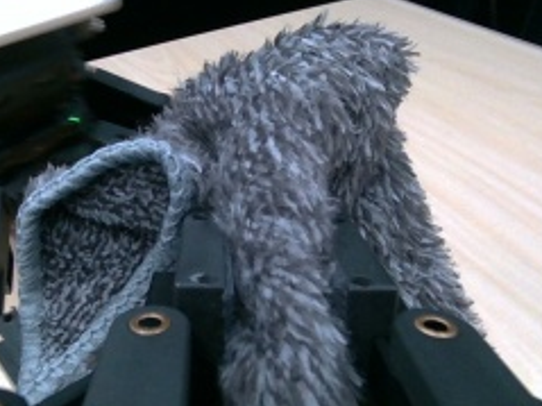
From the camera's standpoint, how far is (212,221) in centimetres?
9.0

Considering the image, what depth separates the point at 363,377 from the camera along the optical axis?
0.077 meters

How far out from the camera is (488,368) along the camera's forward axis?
0.064m

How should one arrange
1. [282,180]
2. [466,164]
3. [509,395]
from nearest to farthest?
1. [509,395]
2. [282,180]
3. [466,164]

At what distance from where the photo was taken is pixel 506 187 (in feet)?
1.186

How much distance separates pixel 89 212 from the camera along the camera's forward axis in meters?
0.108

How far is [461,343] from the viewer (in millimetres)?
69

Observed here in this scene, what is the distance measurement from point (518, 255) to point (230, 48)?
0.377 metres

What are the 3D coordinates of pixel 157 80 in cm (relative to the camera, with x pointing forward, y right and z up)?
(49.6, -11.7, 12.5)

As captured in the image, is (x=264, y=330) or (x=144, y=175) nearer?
(x=264, y=330)

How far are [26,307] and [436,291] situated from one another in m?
0.089

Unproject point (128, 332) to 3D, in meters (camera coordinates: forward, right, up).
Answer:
(0.065, -0.020, -0.018)

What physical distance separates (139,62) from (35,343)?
0.479 m

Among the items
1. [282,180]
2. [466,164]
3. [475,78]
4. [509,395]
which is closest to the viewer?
[509,395]

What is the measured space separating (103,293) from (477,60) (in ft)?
1.703

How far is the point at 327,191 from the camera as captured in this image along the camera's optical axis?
0.094 m

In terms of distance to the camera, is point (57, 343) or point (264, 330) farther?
point (57, 343)

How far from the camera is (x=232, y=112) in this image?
96mm

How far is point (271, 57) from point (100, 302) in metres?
0.065

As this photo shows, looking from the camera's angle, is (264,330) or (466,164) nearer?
(264,330)

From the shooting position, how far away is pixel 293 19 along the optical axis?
637 mm

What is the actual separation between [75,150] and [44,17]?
5.3 cm

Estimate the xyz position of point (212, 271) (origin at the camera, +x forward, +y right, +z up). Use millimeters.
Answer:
(76, -9, -11)
